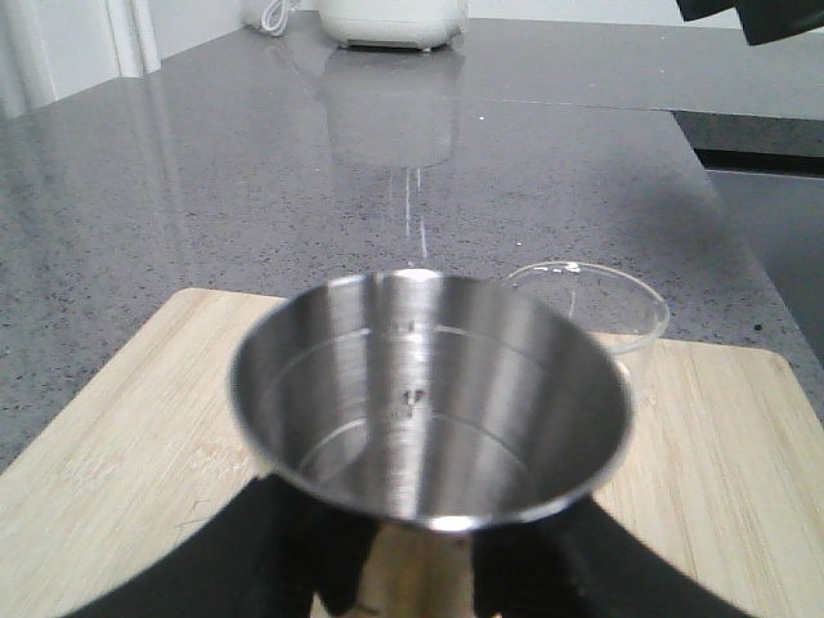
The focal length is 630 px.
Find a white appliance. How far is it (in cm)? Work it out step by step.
Position in the image: (393, 19)
Edge pixels: (322, 26), (464, 26)
Size in pixels = 464 - 322 = 142 px
True size: about 20.5 cm
Depth = focal length * true size / size in pixels = 630 * 20.5 / 142 = 91.0 cm
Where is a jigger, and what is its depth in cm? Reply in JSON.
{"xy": [412, 431], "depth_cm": 13.7}
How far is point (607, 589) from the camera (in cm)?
6.7
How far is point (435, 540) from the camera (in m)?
0.07
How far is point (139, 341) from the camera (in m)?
0.27
